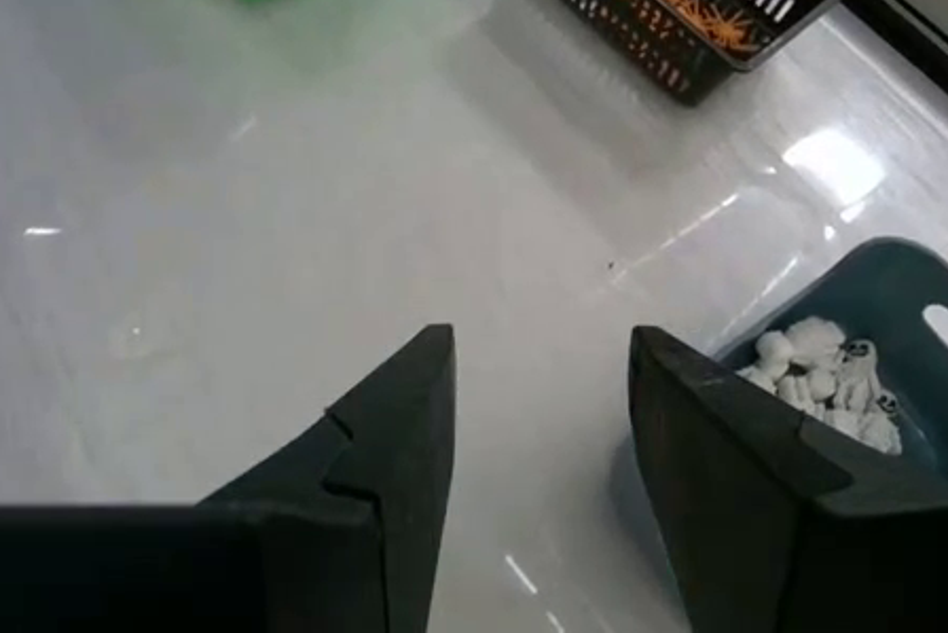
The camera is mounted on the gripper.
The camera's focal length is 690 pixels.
Under 20 centimetres from my fingertips to the blue-grey bin at pixel 921,390?
a: No
b: Yes
a

